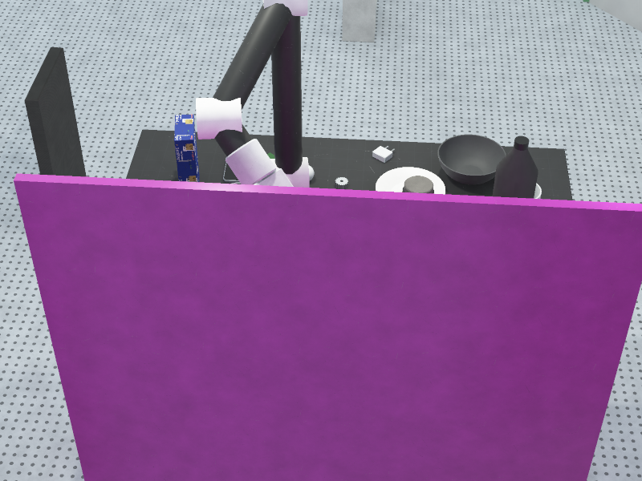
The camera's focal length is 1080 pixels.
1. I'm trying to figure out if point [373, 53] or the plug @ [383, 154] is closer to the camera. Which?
The plug @ [383, 154]
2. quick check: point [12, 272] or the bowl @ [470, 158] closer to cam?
The bowl @ [470, 158]
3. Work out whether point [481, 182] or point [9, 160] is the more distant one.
Point [9, 160]
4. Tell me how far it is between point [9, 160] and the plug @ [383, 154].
6.8 feet
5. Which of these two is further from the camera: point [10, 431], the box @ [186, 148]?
Point [10, 431]
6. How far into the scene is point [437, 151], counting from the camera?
8.6 feet
